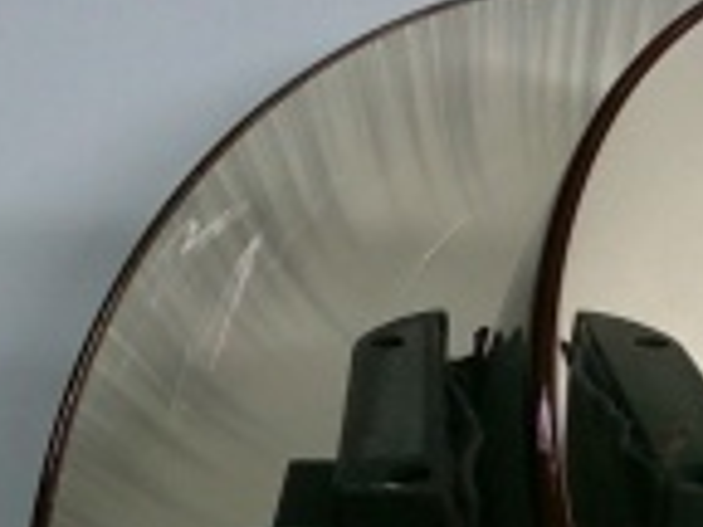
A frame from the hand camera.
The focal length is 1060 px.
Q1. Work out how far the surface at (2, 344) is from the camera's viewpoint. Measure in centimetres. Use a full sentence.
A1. The surface at (2, 344) appears at a camera distance of 14.6 cm.

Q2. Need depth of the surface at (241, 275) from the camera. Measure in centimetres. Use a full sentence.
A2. The distance between the lens and the surface at (241, 275) is 13.4 cm.

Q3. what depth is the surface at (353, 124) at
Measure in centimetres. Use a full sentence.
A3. The z-distance from the camera to the surface at (353, 124) is 14.3 cm.

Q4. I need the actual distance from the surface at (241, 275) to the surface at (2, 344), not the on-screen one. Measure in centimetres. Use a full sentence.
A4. The Euclidean distance from the surface at (241, 275) to the surface at (2, 344) measures 3.7 cm.

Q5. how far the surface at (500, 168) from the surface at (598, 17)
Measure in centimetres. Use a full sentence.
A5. Measured in 3D, the distance from the surface at (500, 168) to the surface at (598, 17) is 2.6 cm.

